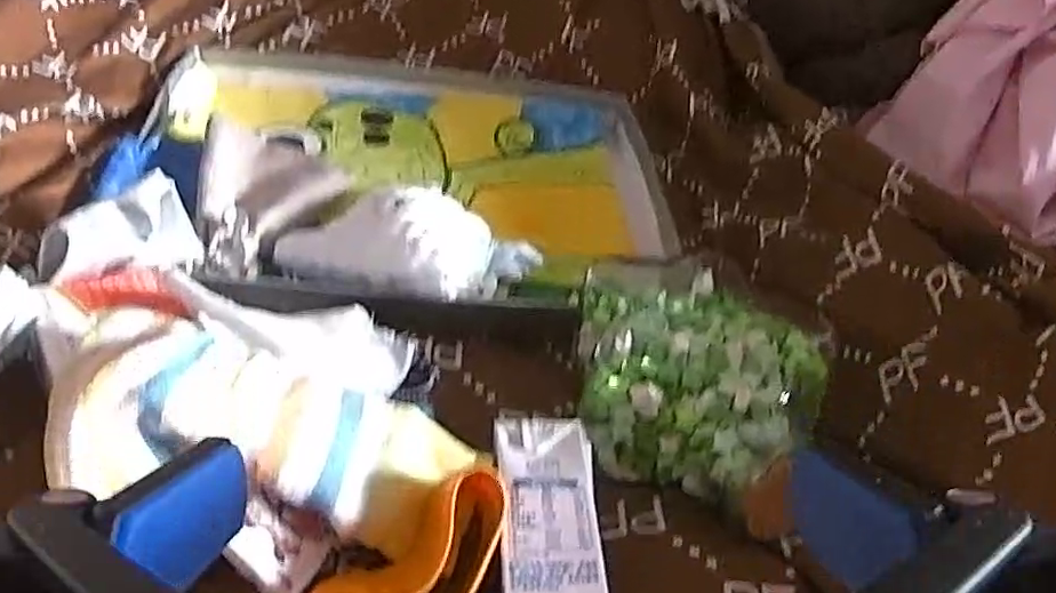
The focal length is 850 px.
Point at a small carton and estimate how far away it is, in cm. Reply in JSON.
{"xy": [550, 558], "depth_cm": 30.6}
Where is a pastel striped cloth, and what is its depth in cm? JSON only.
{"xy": [236, 409], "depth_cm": 30.6}
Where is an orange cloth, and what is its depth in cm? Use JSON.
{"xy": [396, 581], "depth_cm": 30.9}
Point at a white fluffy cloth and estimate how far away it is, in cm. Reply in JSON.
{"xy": [418, 238], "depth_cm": 46.3}
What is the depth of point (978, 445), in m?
0.36
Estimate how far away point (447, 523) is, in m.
0.31
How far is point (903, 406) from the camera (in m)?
0.41
